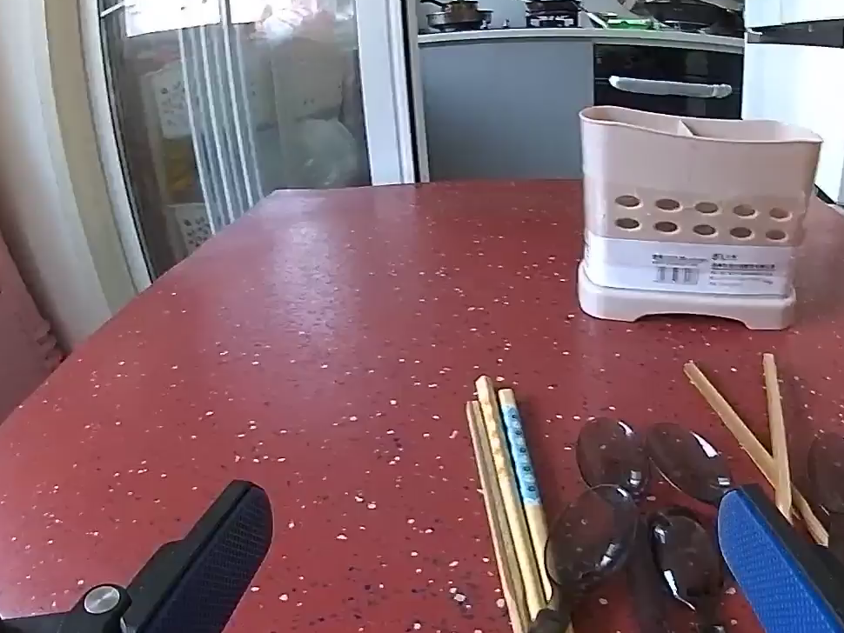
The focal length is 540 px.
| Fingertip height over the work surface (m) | 0.083 |
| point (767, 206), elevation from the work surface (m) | 0.086 |
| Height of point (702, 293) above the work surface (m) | 0.022 |
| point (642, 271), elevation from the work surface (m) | 0.035 |
